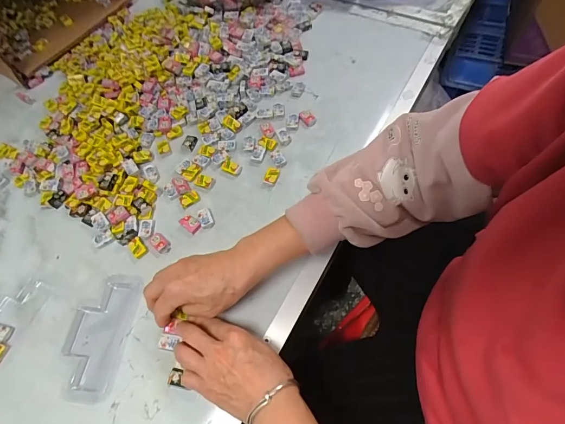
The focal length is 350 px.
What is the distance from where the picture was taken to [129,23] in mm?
653

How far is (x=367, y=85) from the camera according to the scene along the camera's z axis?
58.2 centimetres

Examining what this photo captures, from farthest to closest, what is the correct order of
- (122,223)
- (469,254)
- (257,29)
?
1. (257,29)
2. (122,223)
3. (469,254)

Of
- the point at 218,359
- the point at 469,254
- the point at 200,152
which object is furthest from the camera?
the point at 200,152

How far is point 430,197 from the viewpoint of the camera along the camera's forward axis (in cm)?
34.0

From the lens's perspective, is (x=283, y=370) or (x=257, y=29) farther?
(x=257, y=29)

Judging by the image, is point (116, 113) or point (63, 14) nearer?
point (116, 113)

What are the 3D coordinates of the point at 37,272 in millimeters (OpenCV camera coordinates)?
(-322, 79, 458)

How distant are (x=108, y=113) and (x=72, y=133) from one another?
62mm

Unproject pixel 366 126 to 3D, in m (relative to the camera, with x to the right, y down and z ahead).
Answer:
(0.129, -0.132, 0.537)

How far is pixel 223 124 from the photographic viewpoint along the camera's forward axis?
0.538m

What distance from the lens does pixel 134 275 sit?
1.467 ft

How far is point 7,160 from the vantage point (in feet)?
1.786

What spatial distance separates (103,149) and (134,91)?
0.369 ft

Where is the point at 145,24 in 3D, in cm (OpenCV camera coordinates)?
(-25.5, -34.9, 64.8)

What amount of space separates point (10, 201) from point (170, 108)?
0.893 feet

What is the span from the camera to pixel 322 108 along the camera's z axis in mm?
550

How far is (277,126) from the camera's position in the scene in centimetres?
53.4

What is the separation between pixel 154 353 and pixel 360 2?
2.217ft

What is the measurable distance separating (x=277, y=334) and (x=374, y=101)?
1.271 ft

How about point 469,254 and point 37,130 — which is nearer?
point 469,254

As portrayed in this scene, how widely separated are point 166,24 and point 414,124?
0.516 m

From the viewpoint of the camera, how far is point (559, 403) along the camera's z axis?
0.647 ft
